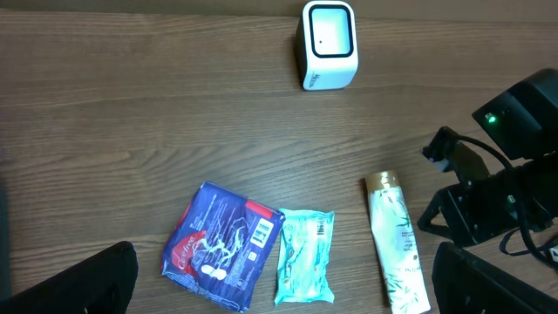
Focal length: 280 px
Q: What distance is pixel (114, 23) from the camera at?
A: 47.2 cm
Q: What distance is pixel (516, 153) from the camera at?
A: 26.3 cm
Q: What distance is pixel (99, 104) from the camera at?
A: 42.9 cm
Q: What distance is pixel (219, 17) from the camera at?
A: 51.3 cm
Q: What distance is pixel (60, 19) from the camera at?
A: 45.8 cm
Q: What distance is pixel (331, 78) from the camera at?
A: 47.2 cm
